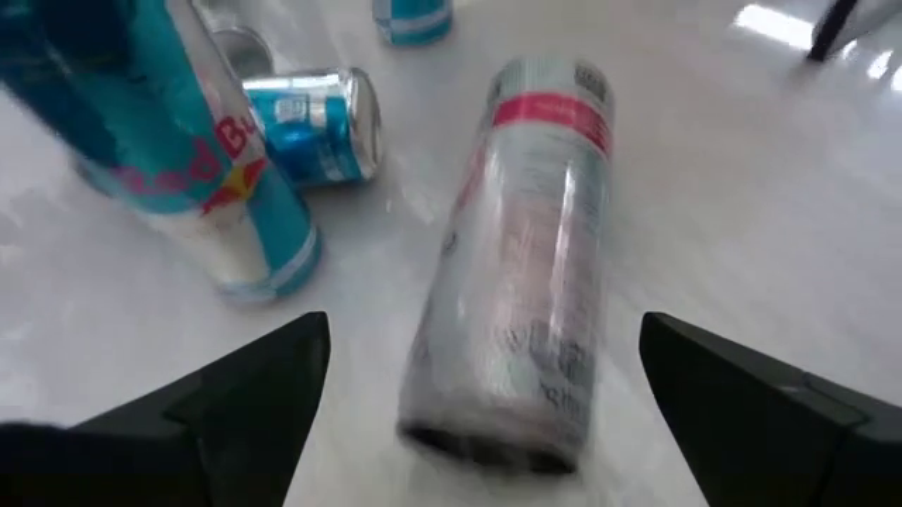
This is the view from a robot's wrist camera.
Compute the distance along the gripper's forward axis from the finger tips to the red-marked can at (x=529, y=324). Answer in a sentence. The gripper's remaining advance to be level with the red-marked can is 1.0 cm.
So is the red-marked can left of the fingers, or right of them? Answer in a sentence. To reach the red-marked can, the hand has to go right.
